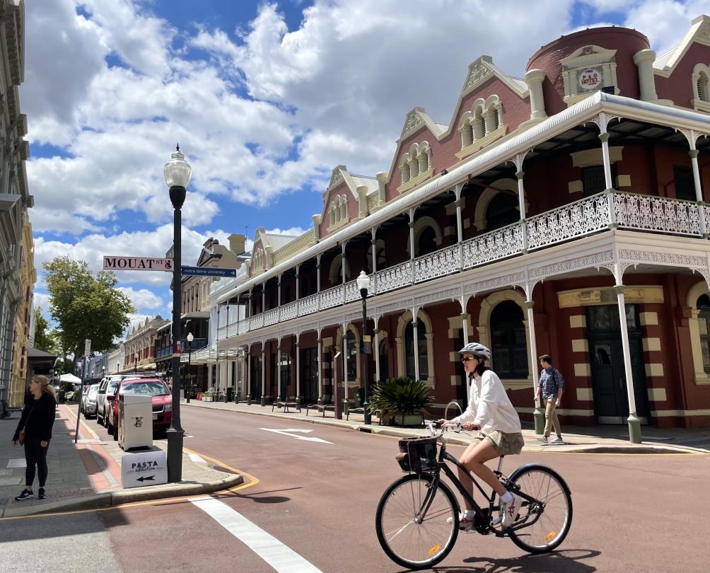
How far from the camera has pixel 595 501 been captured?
691cm

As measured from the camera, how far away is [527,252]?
1497cm

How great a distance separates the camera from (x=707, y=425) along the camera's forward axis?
15352 millimetres

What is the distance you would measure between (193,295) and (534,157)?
46453 mm

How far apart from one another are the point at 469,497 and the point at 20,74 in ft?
66.3

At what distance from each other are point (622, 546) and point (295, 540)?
115 inches

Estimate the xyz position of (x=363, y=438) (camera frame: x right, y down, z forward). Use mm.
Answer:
(210, 3942, 15117)

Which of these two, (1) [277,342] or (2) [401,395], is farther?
(1) [277,342]

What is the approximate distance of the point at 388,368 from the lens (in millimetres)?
24344

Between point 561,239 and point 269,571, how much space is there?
37.5 ft

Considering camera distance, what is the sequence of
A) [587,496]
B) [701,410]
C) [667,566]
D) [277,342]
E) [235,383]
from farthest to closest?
[235,383]
[277,342]
[701,410]
[587,496]
[667,566]

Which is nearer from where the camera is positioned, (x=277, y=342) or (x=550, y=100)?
(x=550, y=100)

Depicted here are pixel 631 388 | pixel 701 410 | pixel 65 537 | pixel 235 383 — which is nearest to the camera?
pixel 65 537

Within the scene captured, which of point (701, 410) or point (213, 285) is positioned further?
point (213, 285)

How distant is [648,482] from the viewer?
822cm

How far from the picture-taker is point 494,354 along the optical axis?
18906 mm

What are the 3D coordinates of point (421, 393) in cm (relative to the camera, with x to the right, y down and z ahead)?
(196, 314, 1711)

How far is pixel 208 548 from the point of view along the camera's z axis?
5.34m

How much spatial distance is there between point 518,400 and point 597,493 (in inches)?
412

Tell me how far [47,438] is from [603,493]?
7254mm

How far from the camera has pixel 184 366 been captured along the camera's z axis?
53469 millimetres

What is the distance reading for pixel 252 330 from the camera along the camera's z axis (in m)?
34.0

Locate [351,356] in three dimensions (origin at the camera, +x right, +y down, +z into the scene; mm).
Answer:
(-151, 3300, 27688)
